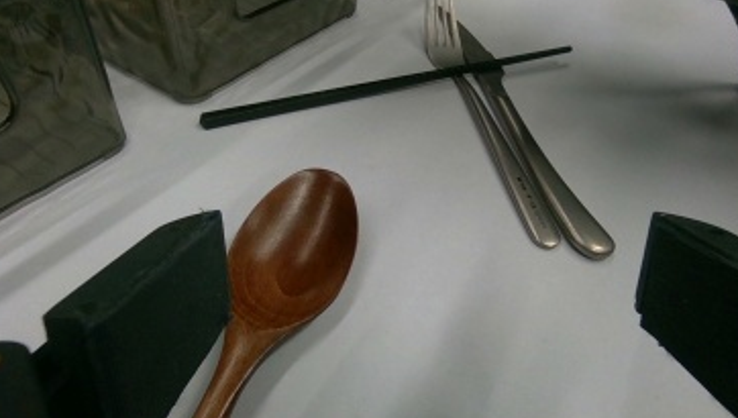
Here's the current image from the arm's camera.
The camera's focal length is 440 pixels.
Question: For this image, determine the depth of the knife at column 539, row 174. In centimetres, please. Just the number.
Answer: 21.0

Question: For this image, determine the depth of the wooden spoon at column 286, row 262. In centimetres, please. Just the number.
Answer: 14.7

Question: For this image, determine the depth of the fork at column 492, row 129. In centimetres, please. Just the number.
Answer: 23.0

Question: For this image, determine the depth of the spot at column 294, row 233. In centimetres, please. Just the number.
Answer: 15.3

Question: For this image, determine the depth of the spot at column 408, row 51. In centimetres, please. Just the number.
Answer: 27.9

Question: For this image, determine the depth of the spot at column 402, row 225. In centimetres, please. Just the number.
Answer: 18.6

